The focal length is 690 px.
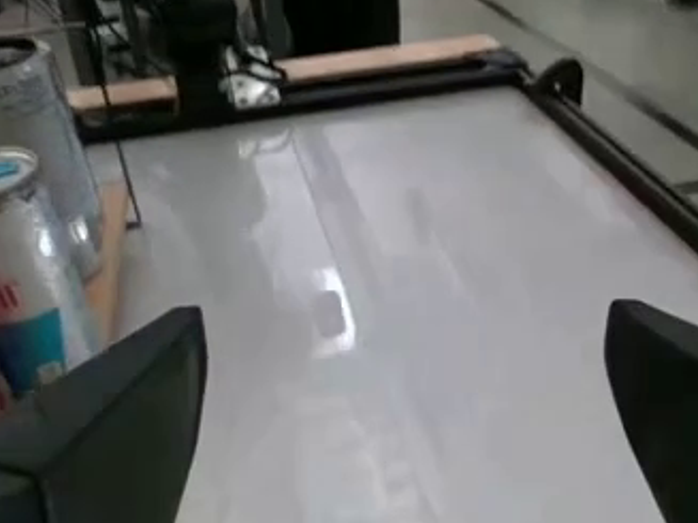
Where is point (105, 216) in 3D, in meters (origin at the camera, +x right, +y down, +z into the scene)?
(-0.187, -0.035, 0.527)

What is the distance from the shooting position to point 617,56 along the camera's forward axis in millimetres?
2847

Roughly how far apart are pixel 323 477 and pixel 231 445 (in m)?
0.059

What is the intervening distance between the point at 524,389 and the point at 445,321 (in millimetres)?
76

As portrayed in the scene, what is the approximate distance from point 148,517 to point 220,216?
0.529 m

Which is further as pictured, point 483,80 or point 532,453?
point 483,80

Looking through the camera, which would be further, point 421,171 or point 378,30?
point 378,30

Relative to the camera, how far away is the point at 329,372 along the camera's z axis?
0.445 meters

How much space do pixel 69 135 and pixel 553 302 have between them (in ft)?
1.117

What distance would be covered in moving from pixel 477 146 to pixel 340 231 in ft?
0.604

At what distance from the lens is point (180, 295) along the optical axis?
517 mm

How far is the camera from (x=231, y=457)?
39.9 centimetres

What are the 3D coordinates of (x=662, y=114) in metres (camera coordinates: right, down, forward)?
(1.106, -0.520, 2.413)

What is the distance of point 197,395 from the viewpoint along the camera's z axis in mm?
98

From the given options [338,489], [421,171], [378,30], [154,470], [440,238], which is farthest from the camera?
[378,30]

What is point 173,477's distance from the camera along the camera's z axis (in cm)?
9.0

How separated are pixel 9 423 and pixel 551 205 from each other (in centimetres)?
54.9

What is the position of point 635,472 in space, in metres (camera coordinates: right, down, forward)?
(0.151, 0.111, 0.370)

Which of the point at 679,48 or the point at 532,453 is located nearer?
the point at 532,453

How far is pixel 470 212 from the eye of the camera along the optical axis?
1.885ft

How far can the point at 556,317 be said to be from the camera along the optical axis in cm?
46.8

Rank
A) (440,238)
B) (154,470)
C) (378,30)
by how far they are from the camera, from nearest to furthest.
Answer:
(154,470), (440,238), (378,30)

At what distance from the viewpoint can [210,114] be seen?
751 millimetres
